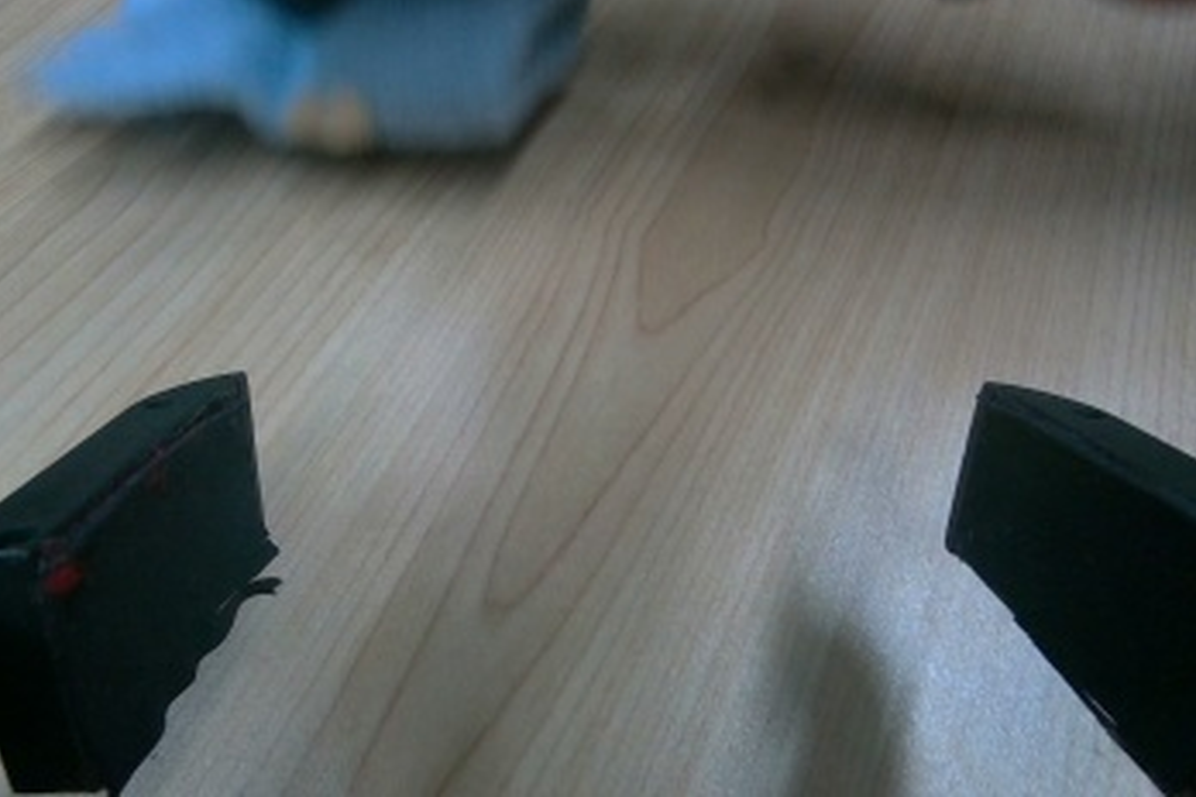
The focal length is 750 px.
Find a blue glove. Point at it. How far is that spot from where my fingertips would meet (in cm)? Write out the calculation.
Where the fingertips would meet: at (599, 434), depth ~ 11.4 cm
Blue glove: at (376, 60), depth ~ 15.7 cm
Ahead = object depth - fingertip depth = 15.7 - 11.4 = 4.3 cm
Right of the fingertips ~ -4.3 cm
Down from the fingertips ~ -7.6 cm
Straight-line distance = sqrt(ahead**2 + right**2 + down**2) = sqrt(4.3**2 + (-4.3)**2 + (-7.6)**2) = 9.7 cm
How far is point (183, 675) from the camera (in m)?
0.077
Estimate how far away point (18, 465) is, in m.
0.133
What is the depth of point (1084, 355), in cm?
13.5
